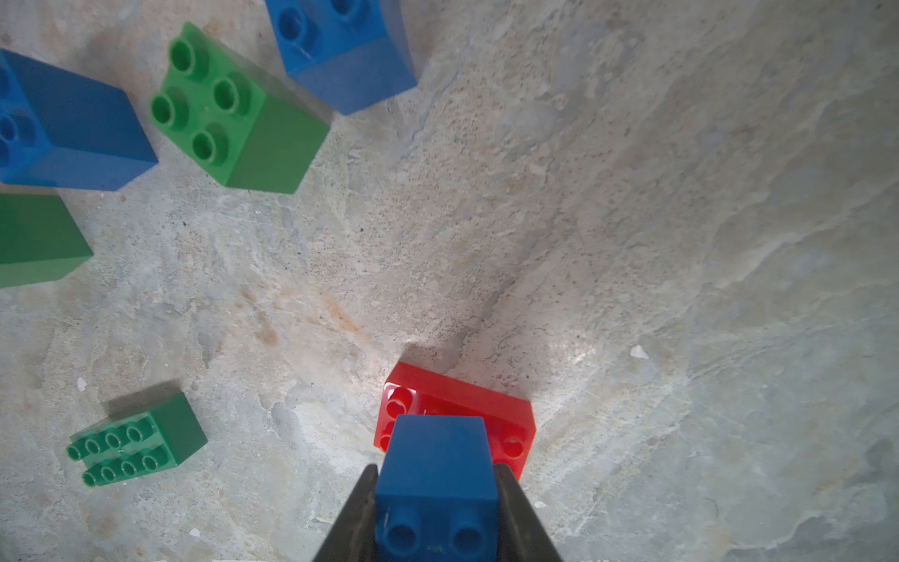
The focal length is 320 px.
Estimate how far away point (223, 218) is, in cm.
14.7
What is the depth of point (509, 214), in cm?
12.5
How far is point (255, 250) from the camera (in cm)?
14.8
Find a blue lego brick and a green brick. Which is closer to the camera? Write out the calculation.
Blue lego brick: at (73, 139), depth ≈ 11.7 cm
Green brick: at (129, 447), depth ≈ 16.7 cm
Comparison: 11.7 < 16.7
Closer: blue lego brick
